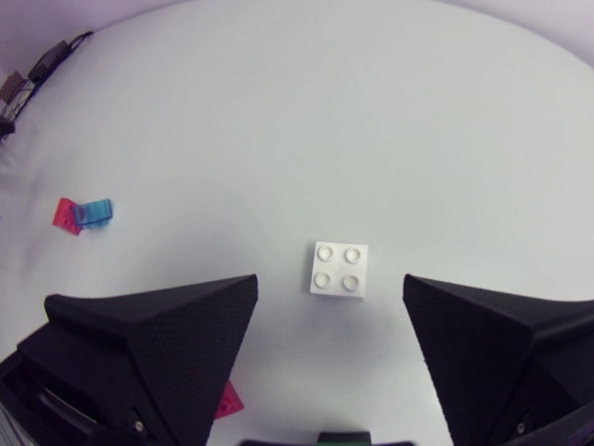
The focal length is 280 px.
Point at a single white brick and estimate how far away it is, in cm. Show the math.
Location: (339, 269)
Opposite edges: (312, 267), (367, 272)
Size in pixels = √((367 − 312)² + (272 − 267)²) = 55 px
Actual size ≈ 3.2 cm
Distance from the camera = focal length × actual size ÷ size in pixels = 280 × 3.2 ÷ 55 = 16.3 cm
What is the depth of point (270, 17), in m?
0.319
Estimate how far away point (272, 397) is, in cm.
14.8
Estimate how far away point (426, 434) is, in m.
0.130
